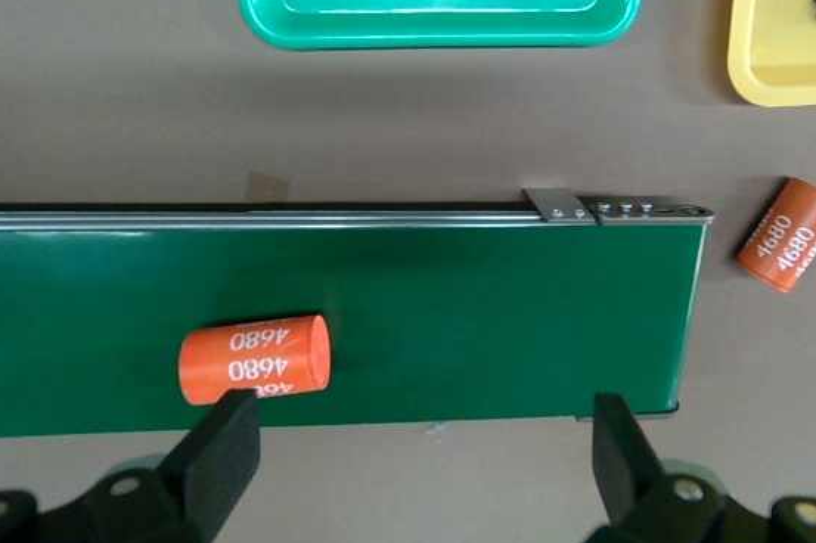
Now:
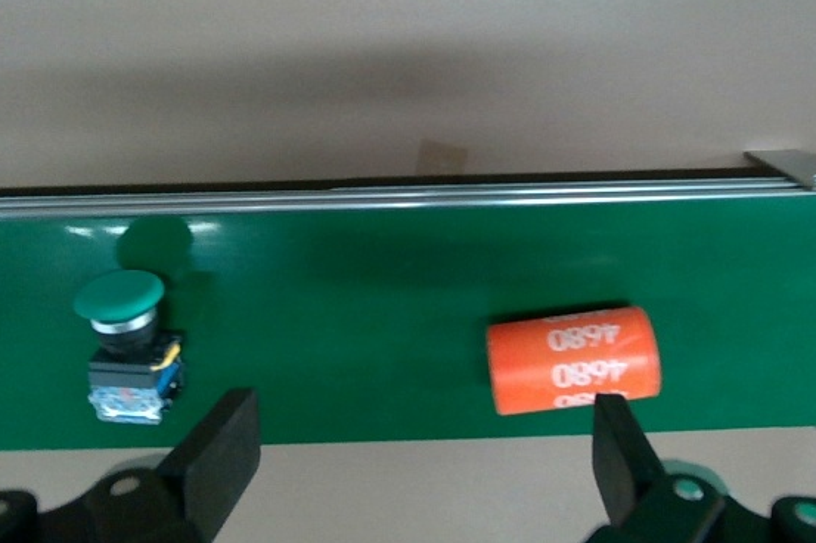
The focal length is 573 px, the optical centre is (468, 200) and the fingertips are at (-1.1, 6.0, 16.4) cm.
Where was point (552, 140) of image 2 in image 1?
[358, 175]
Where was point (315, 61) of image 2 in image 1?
[152, 102]
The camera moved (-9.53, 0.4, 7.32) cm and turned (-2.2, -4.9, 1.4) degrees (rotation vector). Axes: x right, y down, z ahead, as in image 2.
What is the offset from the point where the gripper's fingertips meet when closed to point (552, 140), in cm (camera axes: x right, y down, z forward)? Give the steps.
Same point in image 1: (358, 175)
Lens distortion: small
Corrected for the turn = (358, 175) rotated by (2.2, 4.9, -1.4) degrees = (407, 155)
Disparity in x = 407 − 552 = -145 px
Pixels from centre = 407 − 468 = -61 px
Depth = (focal length × move right − pixels from centre × move ahead) ÷ disparity = (573 × (-9.53) − (-61) × 7.32) ÷ (-145) = (-5460.69 − (-446.52)) ÷ (-145) = -5014.17 ÷ (-145) = 34.6 cm
Right of the camera = (x − centre x) × depth ÷ focal length = (552 − 468) × 34.6 ÷ 573 = 5.1 cm
Down from the camera = (y − centre y) × depth ÷ focal length = (140 − 200) × 34.6 ÷ 573 = -3.6 cm
From the fingertips = (right, down, depth) − fingertips = (5.1, -3.6, 34.6) − (-1.1, 6.0, 16.4) = (6.2, -9.6, 18.2) cm
Between the fingers? no
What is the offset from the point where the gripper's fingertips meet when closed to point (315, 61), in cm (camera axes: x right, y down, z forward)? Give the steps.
Same point in image 1: (152, 102)
Lens distortion: small
Corrected for the turn = (152, 102) rotated by (2.2, 4.9, -1.4) degrees = (209, 91)
Disparity in x = 209 − 315 = -106 px
Pixels from centre = 209 − 468 = -259 px
Depth = (focal length × move right − pixels from centre × move ahead) ÷ disparity = (573 × (-9.53) − (-259) × 7.32) ÷ (-106) = (-5460.69 − (-1895.88)) ÷ (-106) = -3564.81 ÷ (-106) = 33.6 cm
Right of the camera = (x − centre x) × depth ÷ focal length = (315 − 468) × 33.6 ÷ 573 = -9.0 cm
Down from the camera = (y − centre y) × depth ÷ focal length = (61 − 200) × 33.6 ÷ 573 = -8.2 cm
From the fingertips = (right, down, depth) − fingertips = (-9.0, -8.2, 33.6) − (-1.1, 6.0, 16.4) = (-7.9, -14.2, 17.2) cm
Between the fingers? no
